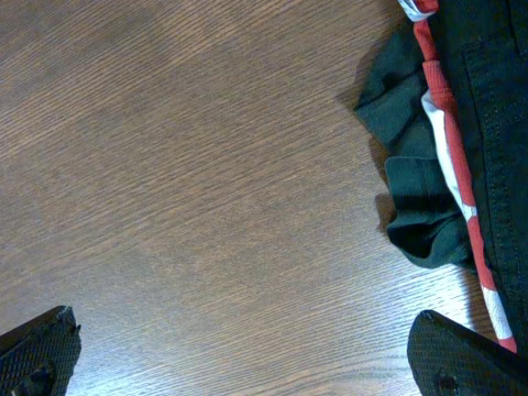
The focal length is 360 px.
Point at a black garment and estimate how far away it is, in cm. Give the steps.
Pixel: (426, 230)
Edge pixels: (381, 53), (435, 266)
Apparent size = √((435 - 381)² + (266 - 53)²) = 220 px
True size ≈ 14.5 cm
Distance from the camera = focal length · true size / apparent size = 360 · 14.5 / 220 = 23.7 cm
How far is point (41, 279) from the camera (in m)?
0.29
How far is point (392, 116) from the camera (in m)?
0.23
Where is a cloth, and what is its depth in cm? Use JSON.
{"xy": [438, 99], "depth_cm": 21.9}
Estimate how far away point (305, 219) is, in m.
0.26
